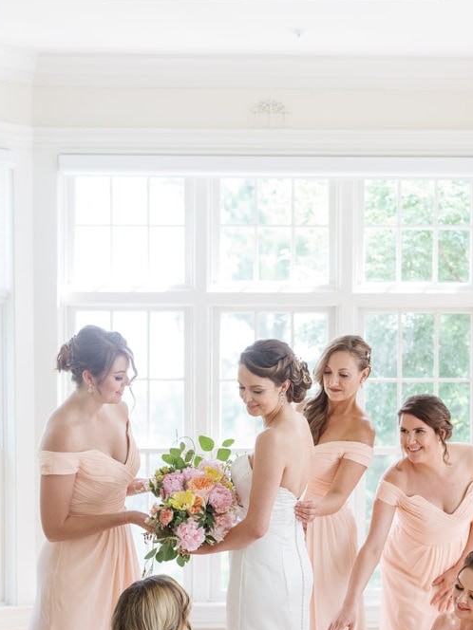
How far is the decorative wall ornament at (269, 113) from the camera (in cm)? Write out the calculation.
Opposite edges: (251, 113), (287, 113)
True size ≈ 18.6 cm
Size in the image = 287 - 251 = 36 px
Focal length ≈ 1050 px
Depth = focal length × true size / size in the image = 1050 × 18.6 / 36 = 542.5 cm
